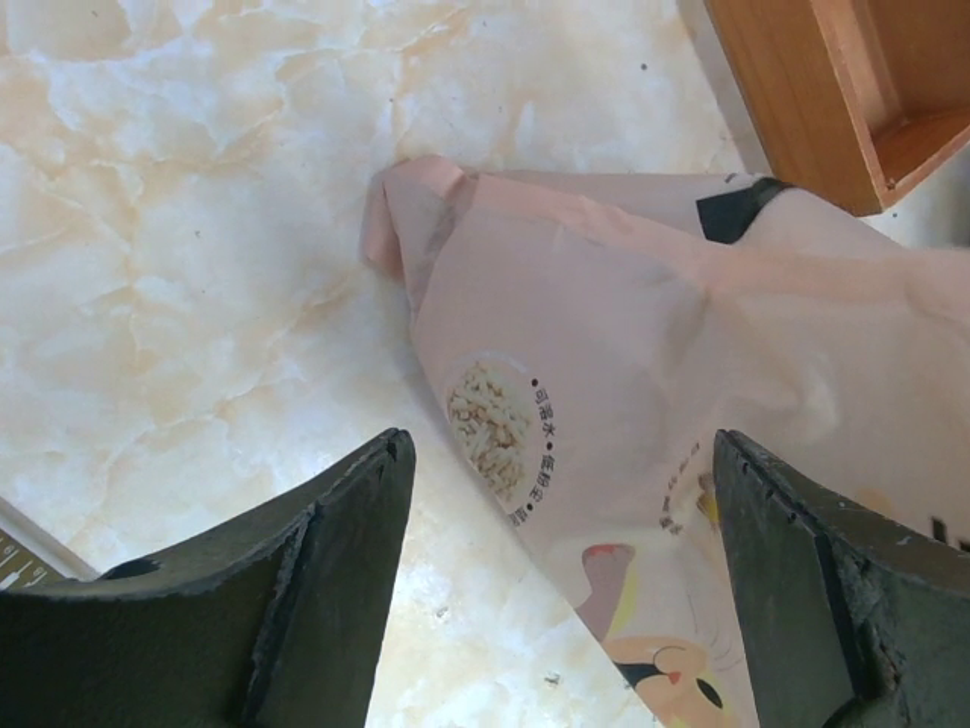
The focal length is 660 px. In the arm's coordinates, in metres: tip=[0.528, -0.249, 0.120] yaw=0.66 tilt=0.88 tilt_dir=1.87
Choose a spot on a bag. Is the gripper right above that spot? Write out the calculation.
Bag: at (847, 352)
Where the gripper would land: (505, 423)
Error right in the picture ~ 0.049 m
Error up in the picture ~ 0.023 m
Picture right, in the arm's axes = (cos(yaw), sin(yaw)) = (cos(0.66), sin(0.66)) = (0.790, 0.613)
Picture up, in the arm's axes = (-sin(yaw), cos(yaw)) = (-0.613, 0.790)
Move = error right * picture right + error up * picture up = 0.049 * (0.790, 0.613) + 0.023 * (-0.613, 0.790) = (0.025, 0.048) m
Target = tip + move = (0.528, -0.249) + (0.025, 0.048) = (0.553, -0.201) m
Distance to move = sqrt(0.025**2 + 0.048**2) = 0.054 m
Lined up (within 0.02 m)? 0.054 >= 0.02, so no
